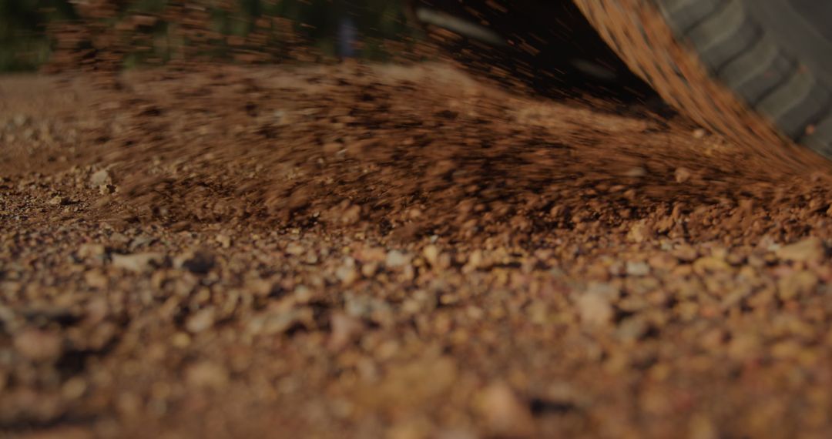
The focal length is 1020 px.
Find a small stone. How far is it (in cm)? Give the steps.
Position in the image: (803, 250)
Edge pixels: (776, 253), (824, 249)
Apparent size = √((824 - 776)² + (253 - 249)²) = 48 px
Real size ≈ 3.6 cm
Depth = focal length · real size / apparent size = 1020 · 3.6 / 48 = 76.5 cm
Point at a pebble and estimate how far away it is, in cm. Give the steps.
Position in the image: (138, 261)
Edge pixels: (112, 262), (164, 259)
Apparent size = √((164 - 112)² + (262 - 259)²) = 52 px
Real size ≈ 3.7 cm
Depth = focal length · real size / apparent size = 1020 · 3.7 / 52 = 72.6 cm
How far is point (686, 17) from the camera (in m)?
0.728
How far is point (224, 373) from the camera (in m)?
0.596
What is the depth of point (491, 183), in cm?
90.1
